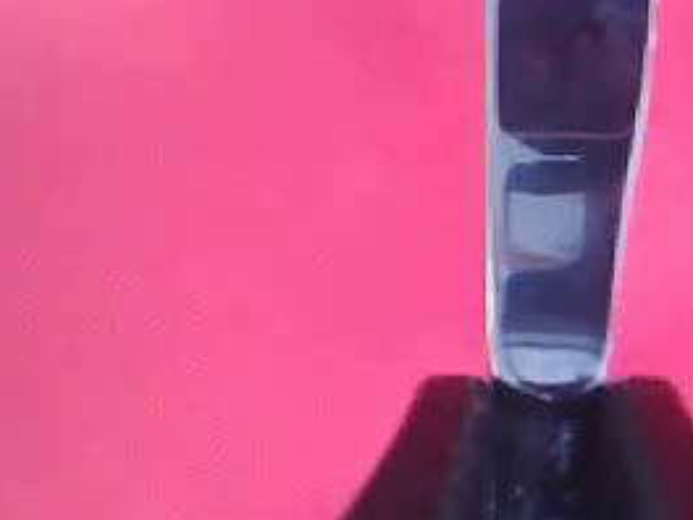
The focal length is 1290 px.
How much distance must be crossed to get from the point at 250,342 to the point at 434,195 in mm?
37

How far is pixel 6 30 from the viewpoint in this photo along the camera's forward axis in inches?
8.49

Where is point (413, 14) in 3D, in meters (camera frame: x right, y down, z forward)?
(0.010, -0.039, 0.202)

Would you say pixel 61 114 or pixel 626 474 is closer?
pixel 626 474

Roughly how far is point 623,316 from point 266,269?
0.06 metres

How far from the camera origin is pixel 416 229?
0.20 m

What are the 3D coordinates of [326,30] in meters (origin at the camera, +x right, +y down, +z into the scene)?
(-0.003, -0.036, 0.205)

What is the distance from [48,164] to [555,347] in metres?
0.13

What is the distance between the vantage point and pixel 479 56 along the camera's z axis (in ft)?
0.66

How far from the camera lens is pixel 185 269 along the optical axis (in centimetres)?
21.2

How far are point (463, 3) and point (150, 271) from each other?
65mm

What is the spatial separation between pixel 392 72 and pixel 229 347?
0.164 ft

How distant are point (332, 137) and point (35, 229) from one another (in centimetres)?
4.9

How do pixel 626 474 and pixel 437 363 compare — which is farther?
pixel 437 363

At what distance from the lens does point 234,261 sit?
0.21 m

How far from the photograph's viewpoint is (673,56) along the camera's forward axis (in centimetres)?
19.4

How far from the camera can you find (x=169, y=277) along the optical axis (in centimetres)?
21.2

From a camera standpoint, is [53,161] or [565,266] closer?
[565,266]

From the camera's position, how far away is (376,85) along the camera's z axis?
0.20 m

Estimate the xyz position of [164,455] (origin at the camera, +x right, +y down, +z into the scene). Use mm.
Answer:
(-27, 30, 212)

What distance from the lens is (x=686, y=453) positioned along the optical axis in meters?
0.10
